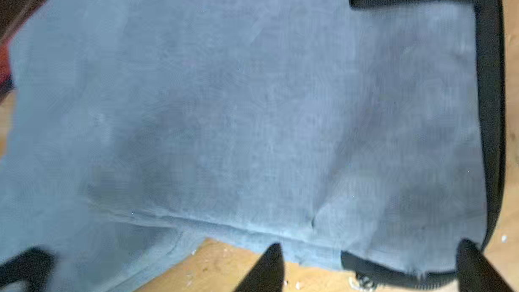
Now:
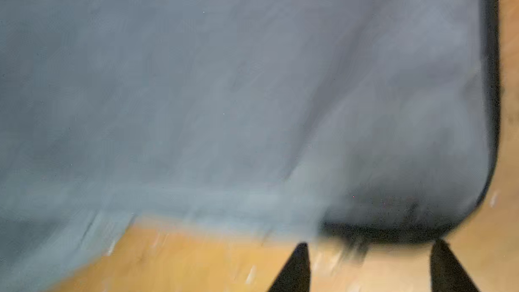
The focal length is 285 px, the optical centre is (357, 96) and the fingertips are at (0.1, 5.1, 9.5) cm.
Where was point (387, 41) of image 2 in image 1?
[389, 105]
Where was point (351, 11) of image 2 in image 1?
[364, 80]
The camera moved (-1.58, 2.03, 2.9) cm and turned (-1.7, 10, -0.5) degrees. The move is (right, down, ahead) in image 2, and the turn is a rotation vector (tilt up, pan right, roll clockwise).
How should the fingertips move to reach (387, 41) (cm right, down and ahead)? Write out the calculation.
In image 1: (389, 105)
Lens distortion: small, but non-square pixels can throw off triangulation
Estimated depth ≈ 14.4 cm
Right of the camera ≈ 1.5 cm
Down from the camera ≈ -2.6 cm
From the fingertips = (right, down, depth) - fingertips = (1.5, -2.6, 14.4) - (0.1, 5.1, 9.5) = (1.4, -7.7, 4.9) cm
Between the fingers? no
